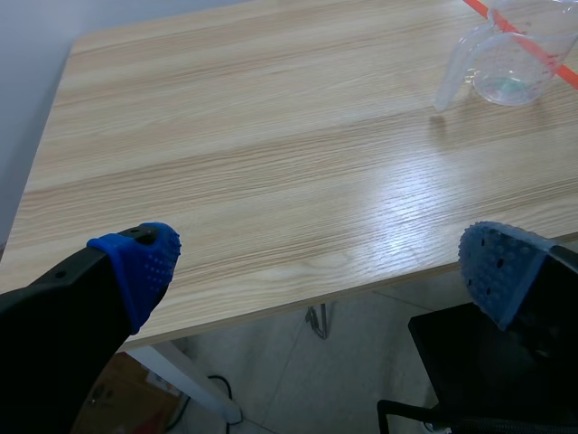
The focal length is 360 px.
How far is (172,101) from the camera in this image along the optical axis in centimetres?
47.5

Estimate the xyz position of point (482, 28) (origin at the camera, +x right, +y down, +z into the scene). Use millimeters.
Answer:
(198, -203, 365)

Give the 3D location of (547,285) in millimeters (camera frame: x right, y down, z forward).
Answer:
(60, 14, 82)

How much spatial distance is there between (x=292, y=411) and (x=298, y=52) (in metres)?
0.897

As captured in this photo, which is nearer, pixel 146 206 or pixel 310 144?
pixel 146 206

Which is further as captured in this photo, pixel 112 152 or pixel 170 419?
pixel 170 419

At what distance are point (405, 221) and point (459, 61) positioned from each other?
0.185m

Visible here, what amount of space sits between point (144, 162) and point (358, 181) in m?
0.244

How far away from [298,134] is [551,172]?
0.264 metres

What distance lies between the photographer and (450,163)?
14.43 inches

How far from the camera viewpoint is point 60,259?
0.339 meters

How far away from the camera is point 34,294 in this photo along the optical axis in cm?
6.6

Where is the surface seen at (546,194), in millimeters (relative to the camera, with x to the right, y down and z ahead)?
(241, -27, 332)

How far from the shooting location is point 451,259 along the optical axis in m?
0.302

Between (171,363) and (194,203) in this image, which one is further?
(171,363)

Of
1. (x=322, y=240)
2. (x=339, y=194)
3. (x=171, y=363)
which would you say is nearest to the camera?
(x=322, y=240)

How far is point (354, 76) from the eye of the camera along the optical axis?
1.548 ft

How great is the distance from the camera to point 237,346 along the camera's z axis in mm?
1092

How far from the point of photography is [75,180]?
402 millimetres

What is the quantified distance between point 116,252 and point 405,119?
1.285ft

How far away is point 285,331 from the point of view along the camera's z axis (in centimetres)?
110.5

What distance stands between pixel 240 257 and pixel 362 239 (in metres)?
0.112

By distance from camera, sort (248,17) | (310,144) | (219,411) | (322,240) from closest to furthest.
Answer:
(322,240) → (310,144) → (248,17) → (219,411)
